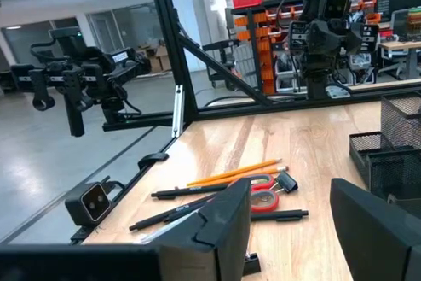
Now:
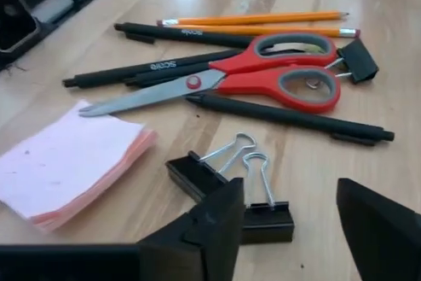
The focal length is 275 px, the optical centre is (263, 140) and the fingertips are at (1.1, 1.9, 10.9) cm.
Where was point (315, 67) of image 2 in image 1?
[264, 189]
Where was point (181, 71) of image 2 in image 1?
[193, 208]
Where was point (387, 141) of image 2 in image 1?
[305, 215]
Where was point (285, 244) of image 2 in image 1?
[257, 273]
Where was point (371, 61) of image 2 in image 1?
[293, 180]
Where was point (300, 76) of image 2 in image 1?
[257, 196]
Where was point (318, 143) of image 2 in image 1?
[270, 225]
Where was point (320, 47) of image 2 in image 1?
[266, 179]
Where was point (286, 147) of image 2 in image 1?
[254, 231]
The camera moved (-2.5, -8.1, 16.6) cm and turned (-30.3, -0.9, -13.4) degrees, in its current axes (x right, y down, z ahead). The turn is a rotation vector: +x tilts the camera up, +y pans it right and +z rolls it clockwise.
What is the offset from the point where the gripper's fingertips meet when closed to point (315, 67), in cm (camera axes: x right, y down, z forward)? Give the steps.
Same point in image 1: (264, 189)
Lens distortion: small
Corrected for the turn = (264, 189) rotated by (30.3, 0.9, 13.4) degrees = (274, 40)
Parallax in x = 274 - 315 = -41 px
Pixels from centre = 274 - 263 = 11 px
Depth = (focal length × move right - pixels from centre × move ahead) / parallax = (275 × (-2.5) - 11 × 16.6) / (-41) = (-687.5 - 182.6) / (-41) = -870.1 / (-41) = 21.2 cm
Right of the camera = (x - centre x) × depth / focal length = (315 - 263) × 21.2 / 275 = 4.0 cm
Down from the camera = (y - centre y) × depth / focal length = (67 - 140) × 21.2 / 275 = -5.6 cm
From the fingertips = (right, down, depth) - fingertips = (4.0, -5.6, 21.2) - (1.1, 1.9, 10.9) = (2.9, -7.5, 10.3) cm
Between the fingers? no
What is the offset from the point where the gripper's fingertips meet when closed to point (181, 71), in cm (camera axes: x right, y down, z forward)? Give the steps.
Same point in image 1: (193, 208)
Lens distortion: small
Corrected for the turn = (193, 208) rotated by (30.3, 0.9, 13.4) degrees = (199, 42)
Parallax in y = 42 - 71 = -29 px
Pixels from centre = 42 - 140 = -98 px
Depth = (focal length × move down - pixels from centre × move ahead) / parallax = (275 × (-8.1) - (-98) × 16.6) / (-29) = (-2227.5 - (-1626.8)) / (-29) = -600.7 / (-29) = 20.7 cm
Right of the camera = (x - centre x) × depth / focal length = (181 - 263) × 20.7 / 275 = -6.2 cm
Down from the camera = (y - centre y) × depth / focal length = (71 - 140) × 20.7 / 275 = -5.2 cm
From the fingertips = (right, down, depth) - fingertips = (-6.2, -5.2, 20.7) - (1.1, 1.9, 10.9) = (-7.3, -7.1, 9.8) cm
Between the fingers? no
